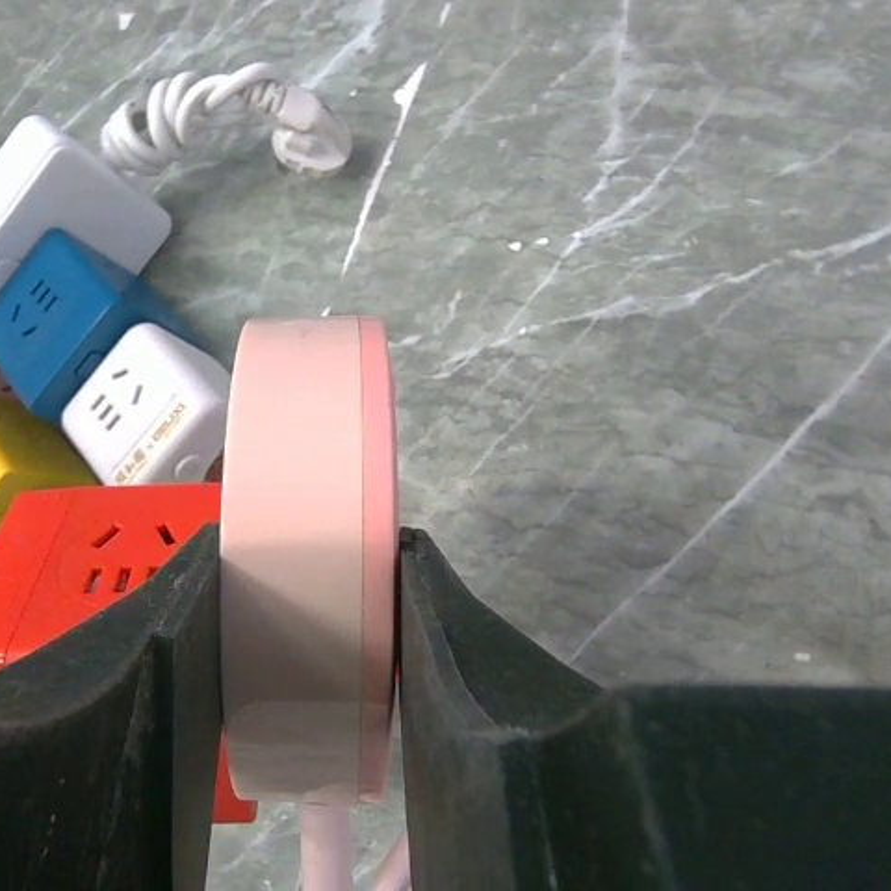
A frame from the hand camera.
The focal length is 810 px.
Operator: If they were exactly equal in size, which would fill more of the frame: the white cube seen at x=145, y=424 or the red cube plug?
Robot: the red cube plug
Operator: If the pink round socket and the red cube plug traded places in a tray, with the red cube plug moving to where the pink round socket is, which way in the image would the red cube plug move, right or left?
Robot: right
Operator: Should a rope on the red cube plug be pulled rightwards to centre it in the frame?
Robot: yes
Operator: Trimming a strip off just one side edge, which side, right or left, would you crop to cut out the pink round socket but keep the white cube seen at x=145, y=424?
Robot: right
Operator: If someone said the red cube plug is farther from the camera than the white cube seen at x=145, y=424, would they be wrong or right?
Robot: wrong
